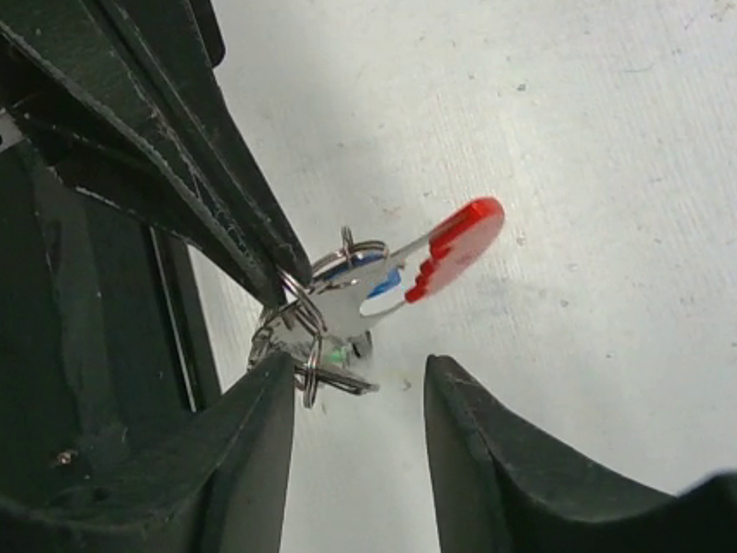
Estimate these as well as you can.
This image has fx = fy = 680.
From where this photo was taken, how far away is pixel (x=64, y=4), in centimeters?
The camera sees pixel (x=64, y=4) at a depth of 12.6 centimeters.
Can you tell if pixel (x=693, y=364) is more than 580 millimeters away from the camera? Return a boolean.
False
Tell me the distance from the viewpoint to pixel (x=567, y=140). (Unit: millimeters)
In camera coordinates, pixel (x=567, y=140) has a depth of 401 millimeters.
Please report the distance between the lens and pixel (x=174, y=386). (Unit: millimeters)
The distance between the lens and pixel (x=174, y=386) is 406 millimeters.
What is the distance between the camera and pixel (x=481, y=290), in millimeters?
Along the camera's viewing axis, pixel (x=481, y=290) is 394 millimeters out.
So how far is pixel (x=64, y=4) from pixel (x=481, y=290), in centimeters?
The distance separating pixel (x=64, y=4) and pixel (x=481, y=290) is roughly 30.0 centimeters.
